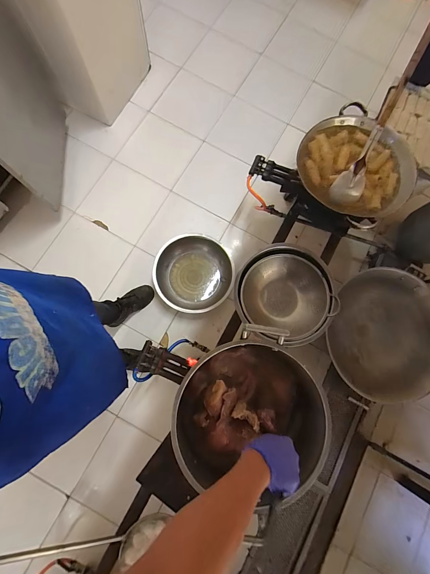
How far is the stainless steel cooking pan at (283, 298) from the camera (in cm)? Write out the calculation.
Edge pixels: (239, 299), (338, 299)
Actual size ≈ 41.0 cm
Size in the image = 338 - 239 = 99 px
Focal length ≈ 270 px
Distance from the camera = focal length · actual size / size in the image = 270 · 41.0 / 99 = 111.8 cm
